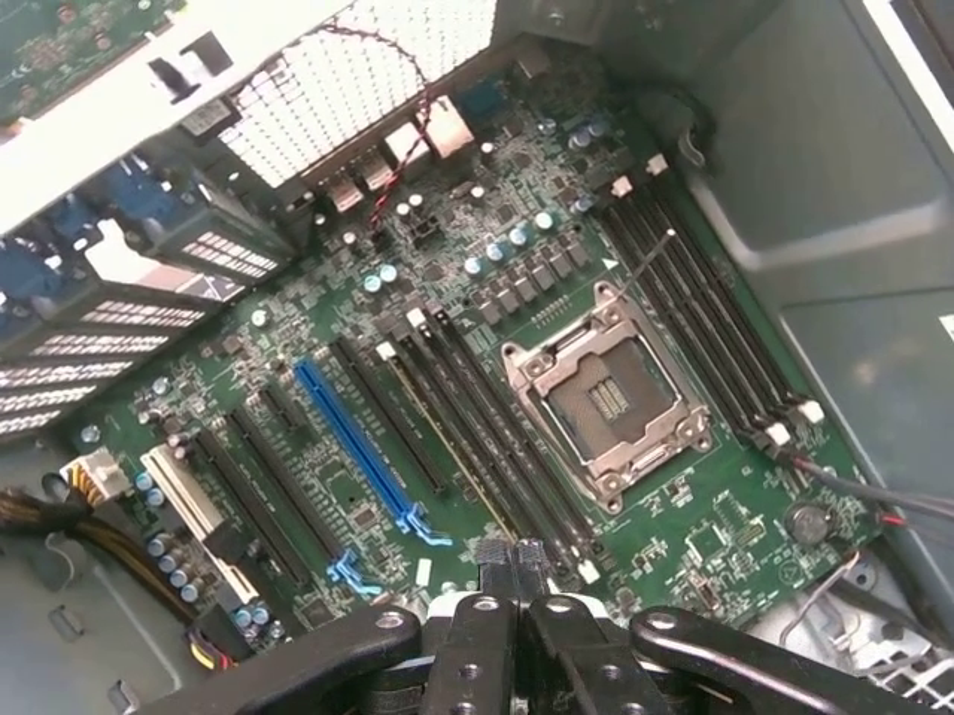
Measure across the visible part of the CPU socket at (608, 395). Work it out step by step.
True size: about 8.3 cm
Opposite edges: (563, 330), (657, 465)
Apparent size = sqrt((657 - 563)^2 + (465 - 330)^2) = 165 px
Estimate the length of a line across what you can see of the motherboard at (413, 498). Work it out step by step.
True size: about 30.7 cm
Opposite edges: (241, 627), (730, 263)
Apparent size = sqrt((730 - 241)^2 + (627 - 263)^2) = 610 px
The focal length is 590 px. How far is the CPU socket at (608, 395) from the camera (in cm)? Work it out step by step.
Depth = focal length * true size / apparent size = 590 * 8.3 / 165 = 29.7 cm
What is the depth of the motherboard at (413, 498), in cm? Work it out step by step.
Depth = focal length * true size / apparent size = 590 * 30.7 / 610 = 29.7 cm
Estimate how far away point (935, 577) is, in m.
0.312
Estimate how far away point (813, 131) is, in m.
0.210
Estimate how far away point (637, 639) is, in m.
0.099
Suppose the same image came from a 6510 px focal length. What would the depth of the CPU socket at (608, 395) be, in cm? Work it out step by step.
Depth = focal length * true size / apparent size = 6510 * 8.3 / 165 = 327.5 cm
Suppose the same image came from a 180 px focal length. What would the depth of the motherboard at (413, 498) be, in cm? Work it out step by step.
Depth = focal length * true size / apparent size = 180 * 30.7 / 610 = 9.1 cm
